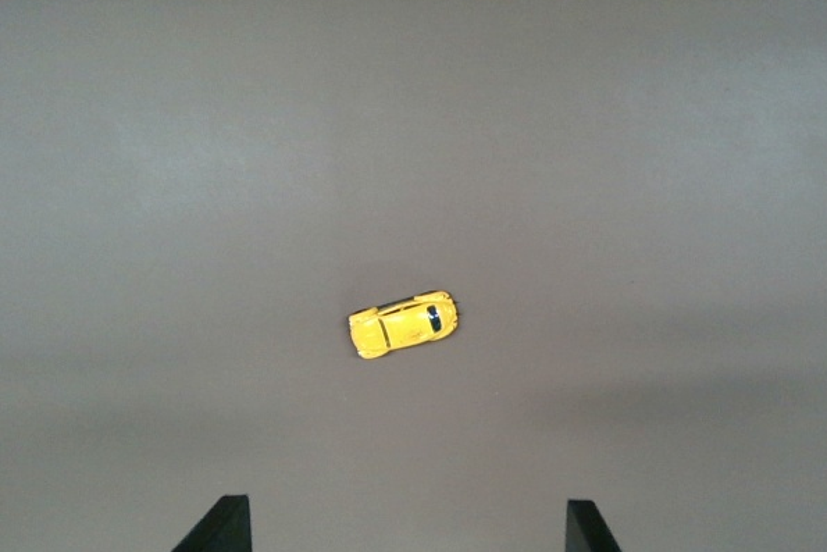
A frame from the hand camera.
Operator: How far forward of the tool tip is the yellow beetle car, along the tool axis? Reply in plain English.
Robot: Along the tool axis, the yellow beetle car sits beyond the tool tip by 346 mm.
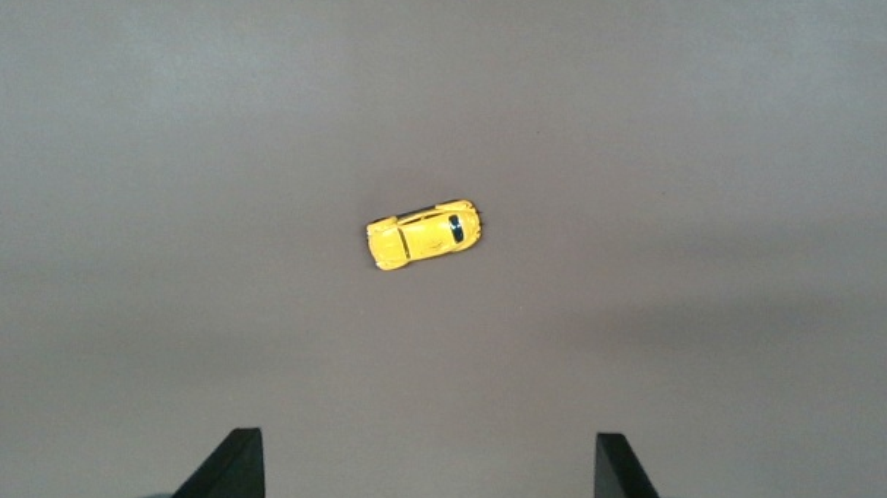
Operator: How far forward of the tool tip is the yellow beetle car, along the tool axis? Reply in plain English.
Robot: Along the tool axis, the yellow beetle car sits beyond the tool tip by 349 mm.
